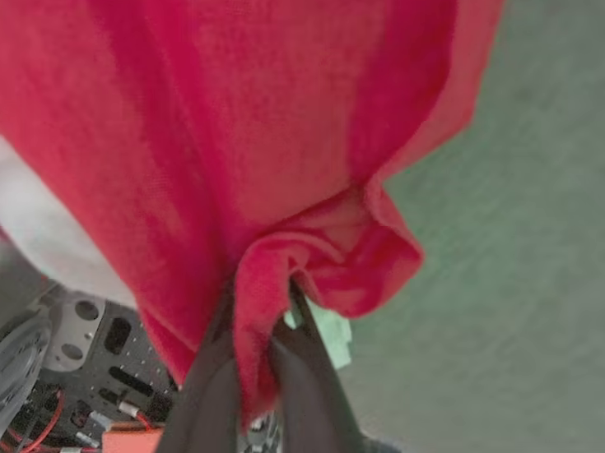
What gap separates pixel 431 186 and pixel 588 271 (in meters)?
0.055

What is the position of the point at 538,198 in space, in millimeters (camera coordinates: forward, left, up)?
(120, -65, 8)

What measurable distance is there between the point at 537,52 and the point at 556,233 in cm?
5.2

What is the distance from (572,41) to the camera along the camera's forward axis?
9.9 centimetres

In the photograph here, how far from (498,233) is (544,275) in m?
0.020

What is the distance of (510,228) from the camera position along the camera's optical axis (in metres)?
0.126

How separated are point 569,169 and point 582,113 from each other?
0.050ft

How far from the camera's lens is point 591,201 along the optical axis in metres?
0.118

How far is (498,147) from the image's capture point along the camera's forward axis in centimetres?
11.4

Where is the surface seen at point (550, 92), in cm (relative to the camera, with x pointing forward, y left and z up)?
(10.6, -6.1, 3.4)

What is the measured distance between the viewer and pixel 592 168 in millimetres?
114

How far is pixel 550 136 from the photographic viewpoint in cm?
11.1

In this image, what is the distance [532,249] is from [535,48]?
5.7 centimetres

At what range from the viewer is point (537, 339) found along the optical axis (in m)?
0.142

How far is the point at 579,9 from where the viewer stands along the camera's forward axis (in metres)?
0.096

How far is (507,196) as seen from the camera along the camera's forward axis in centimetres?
12.1

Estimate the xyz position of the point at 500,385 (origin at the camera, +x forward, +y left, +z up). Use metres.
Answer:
(0.154, -0.069, -0.056)

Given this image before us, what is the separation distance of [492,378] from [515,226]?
60 mm
